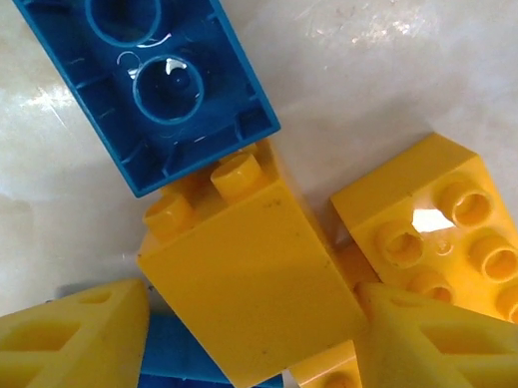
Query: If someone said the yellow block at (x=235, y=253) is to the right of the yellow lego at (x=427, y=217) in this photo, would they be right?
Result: No
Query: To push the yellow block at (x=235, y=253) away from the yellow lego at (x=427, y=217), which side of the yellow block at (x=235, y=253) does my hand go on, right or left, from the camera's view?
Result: Right
